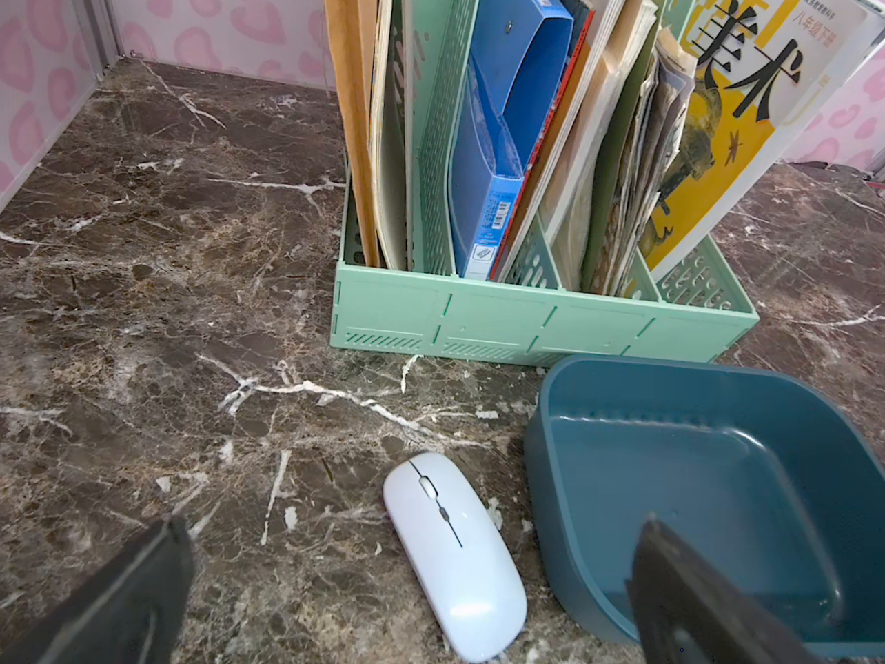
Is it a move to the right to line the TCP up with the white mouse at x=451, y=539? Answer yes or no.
yes
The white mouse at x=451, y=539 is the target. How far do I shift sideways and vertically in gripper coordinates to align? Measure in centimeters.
2.7 centimeters to the right, 16.8 centimeters down
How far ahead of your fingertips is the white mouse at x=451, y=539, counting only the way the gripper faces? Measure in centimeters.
approximately 12.1 centimeters
